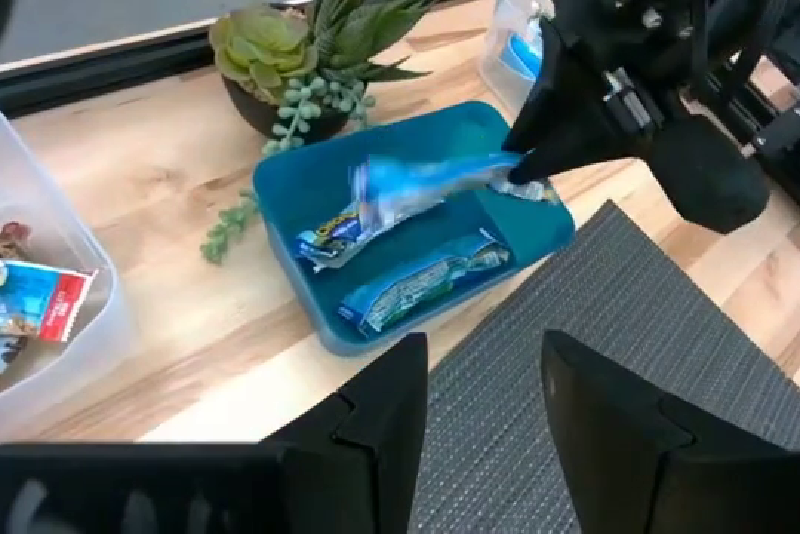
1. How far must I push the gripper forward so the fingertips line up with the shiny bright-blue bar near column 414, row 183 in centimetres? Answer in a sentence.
The gripper's remaining advance to be level with the shiny bright-blue bar near column 414, row 183 is 17.5 cm.
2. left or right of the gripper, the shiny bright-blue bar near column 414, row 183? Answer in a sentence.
For alignment with the shiny bright-blue bar near column 414, row 183, the direction of travel is left.
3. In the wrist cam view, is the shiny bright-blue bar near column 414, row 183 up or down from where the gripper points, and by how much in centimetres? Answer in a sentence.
The up/down move of the end effector in its own frame that lines it up with the shiny bright-blue bar near column 414, row 183 is 1.0 cm up.
